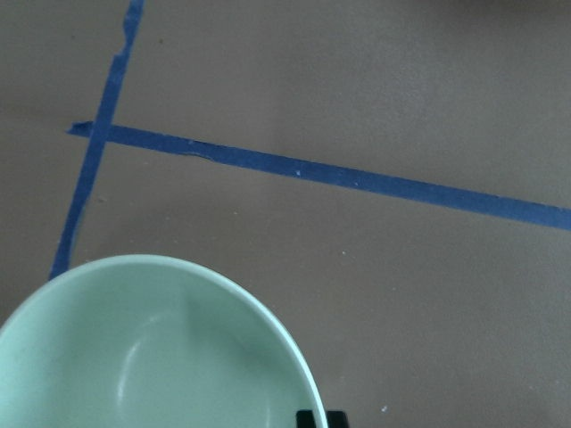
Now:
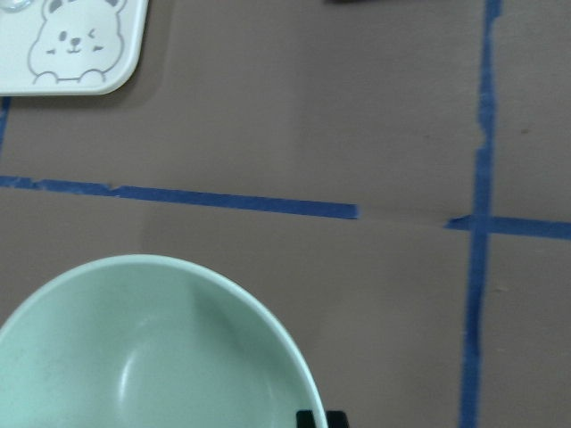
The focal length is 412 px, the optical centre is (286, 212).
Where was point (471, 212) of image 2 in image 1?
[94, 119]
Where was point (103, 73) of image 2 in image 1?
out of view
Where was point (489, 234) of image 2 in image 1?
[105, 143]
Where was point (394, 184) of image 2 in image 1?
[31, 82]
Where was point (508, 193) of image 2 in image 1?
[131, 103]
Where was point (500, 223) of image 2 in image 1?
[118, 132]
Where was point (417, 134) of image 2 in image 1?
[64, 33]
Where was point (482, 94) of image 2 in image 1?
[133, 0]
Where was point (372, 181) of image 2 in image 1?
[11, 78]
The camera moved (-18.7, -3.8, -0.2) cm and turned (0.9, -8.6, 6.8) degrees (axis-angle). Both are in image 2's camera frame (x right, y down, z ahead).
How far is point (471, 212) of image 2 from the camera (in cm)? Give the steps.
Same point in image 1: (94, 119)
Lens distortion: small
Corrected for the turn = (94, 119) rotated by (-0.9, 8.6, -6.8) degrees = (157, 149)
Parallax in x = 157 - 471 = -314 px
Pixels from centre = 157 - 286 = -129 px
Depth = (focal length * move right - pixels from centre * move ahead) / parallax = (412 * (-18.7) - (-129) * (-0.2)) / (-314) = (-7704.4 - 25.8) / (-314) = -7730.2 / (-314) = 24.6 cm
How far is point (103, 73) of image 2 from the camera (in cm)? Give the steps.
Same point in image 1: out of view, so can't triangulate
Estimated depth: about 34.1 cm
